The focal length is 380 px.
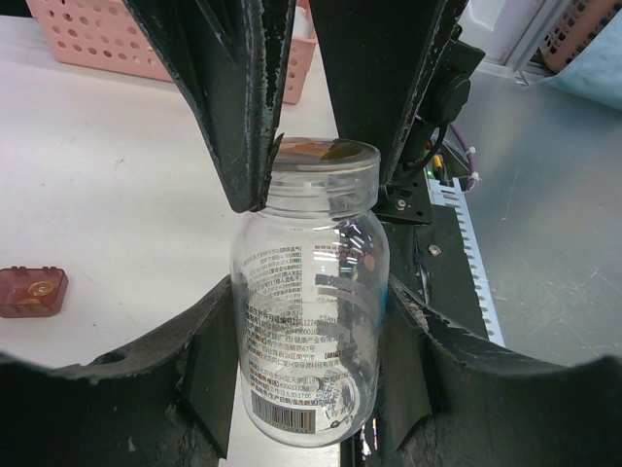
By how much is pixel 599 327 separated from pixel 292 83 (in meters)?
0.389

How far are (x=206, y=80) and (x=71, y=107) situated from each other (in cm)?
36.7

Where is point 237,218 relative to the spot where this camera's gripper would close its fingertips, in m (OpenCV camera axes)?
(-0.067, -0.032, 0.182)

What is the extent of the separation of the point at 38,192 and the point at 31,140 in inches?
2.49

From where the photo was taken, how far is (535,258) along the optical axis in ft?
1.235

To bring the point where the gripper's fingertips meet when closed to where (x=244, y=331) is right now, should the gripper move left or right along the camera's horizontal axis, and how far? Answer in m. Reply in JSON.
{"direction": "left", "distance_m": 0.019}

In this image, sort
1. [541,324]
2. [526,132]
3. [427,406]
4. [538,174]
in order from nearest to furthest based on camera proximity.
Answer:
[427,406] < [541,324] < [538,174] < [526,132]

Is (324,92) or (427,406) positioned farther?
(324,92)

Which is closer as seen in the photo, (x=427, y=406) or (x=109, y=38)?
(x=427, y=406)

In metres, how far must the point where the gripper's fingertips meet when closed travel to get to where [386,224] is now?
0.227

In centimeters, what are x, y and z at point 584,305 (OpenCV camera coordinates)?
(25.2, 6.8, 35.3)

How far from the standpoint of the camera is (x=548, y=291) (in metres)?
0.354

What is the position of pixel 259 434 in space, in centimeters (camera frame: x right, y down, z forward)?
(-3.6, 12.6, 23.6)

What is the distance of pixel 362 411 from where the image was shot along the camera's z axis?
0.401 feet

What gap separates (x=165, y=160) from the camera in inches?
13.92

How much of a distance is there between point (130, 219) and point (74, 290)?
70 millimetres

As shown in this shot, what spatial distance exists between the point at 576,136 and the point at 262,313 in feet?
1.990

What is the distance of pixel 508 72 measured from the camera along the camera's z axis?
0.626 metres

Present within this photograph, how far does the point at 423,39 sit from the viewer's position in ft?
0.306

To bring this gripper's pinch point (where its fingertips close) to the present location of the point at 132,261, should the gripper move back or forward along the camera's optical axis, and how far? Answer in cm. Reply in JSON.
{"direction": "forward", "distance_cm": 13.7}

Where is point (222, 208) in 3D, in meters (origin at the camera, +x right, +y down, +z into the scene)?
(-0.084, -0.021, 0.334)

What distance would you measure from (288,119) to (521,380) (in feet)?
1.366

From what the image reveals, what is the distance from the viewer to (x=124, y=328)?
256 millimetres

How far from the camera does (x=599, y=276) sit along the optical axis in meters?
0.380

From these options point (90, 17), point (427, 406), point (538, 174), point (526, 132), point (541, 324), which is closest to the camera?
point (427, 406)

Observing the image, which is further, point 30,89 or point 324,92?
point 324,92

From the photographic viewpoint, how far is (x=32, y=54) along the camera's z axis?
1.316 feet
